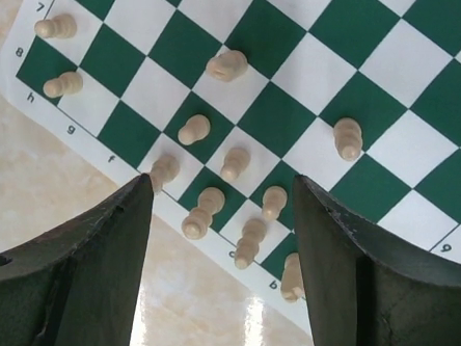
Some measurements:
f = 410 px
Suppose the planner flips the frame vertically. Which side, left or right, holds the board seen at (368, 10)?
right
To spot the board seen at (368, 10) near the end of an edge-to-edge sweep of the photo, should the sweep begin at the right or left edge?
left
